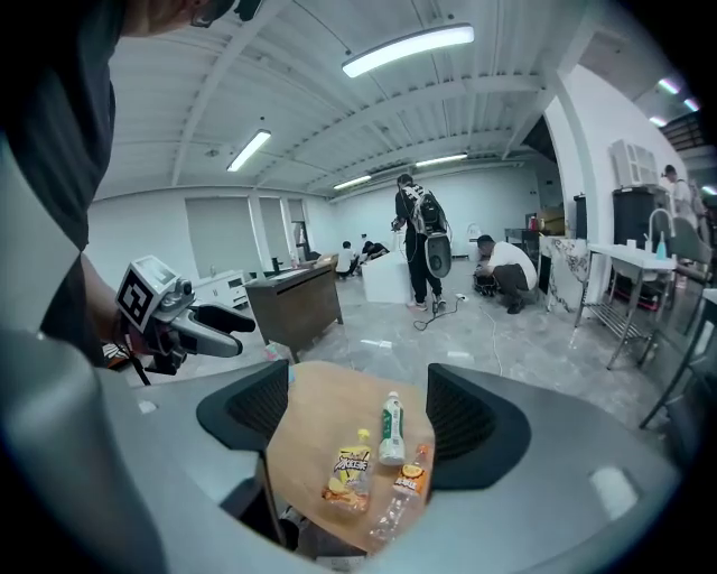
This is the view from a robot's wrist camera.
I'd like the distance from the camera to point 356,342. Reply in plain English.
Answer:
Roughly 1.61 m.
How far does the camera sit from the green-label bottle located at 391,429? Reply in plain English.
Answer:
About 0.35 m from the camera.
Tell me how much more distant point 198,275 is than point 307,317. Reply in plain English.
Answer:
Depth difference is 1.27 m.
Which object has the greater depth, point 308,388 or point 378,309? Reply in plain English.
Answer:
Looks like point 378,309.
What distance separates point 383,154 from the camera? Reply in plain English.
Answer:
Close to 3.49 m.
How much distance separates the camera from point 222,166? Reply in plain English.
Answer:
Depth: 2.39 m.
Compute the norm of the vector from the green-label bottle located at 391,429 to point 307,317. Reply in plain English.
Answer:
I'd say 1.28 m.
